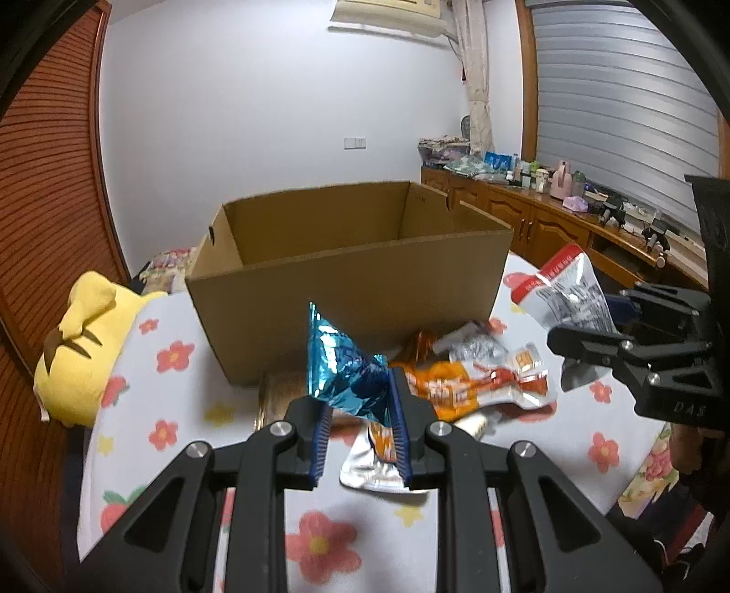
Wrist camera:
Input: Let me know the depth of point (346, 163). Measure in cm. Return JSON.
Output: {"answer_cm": 196.7}
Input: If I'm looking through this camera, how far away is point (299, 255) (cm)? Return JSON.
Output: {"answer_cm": 43.7}
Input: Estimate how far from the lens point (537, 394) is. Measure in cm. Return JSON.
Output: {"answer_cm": 21.7}
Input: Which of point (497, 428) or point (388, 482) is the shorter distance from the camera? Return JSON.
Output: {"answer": "point (388, 482)"}
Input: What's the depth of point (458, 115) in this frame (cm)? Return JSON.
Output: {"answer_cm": 199.3}
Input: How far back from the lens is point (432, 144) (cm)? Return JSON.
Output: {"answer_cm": 188.0}
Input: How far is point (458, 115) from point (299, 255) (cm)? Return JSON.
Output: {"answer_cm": 243.4}
